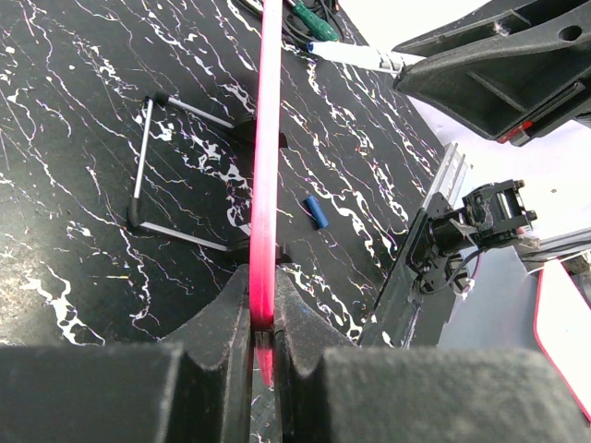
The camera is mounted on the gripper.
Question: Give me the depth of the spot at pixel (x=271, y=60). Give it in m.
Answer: about 0.115 metres

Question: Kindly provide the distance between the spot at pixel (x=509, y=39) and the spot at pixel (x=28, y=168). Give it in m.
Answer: about 0.336 metres

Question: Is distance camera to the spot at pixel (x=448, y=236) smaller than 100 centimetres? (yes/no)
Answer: yes

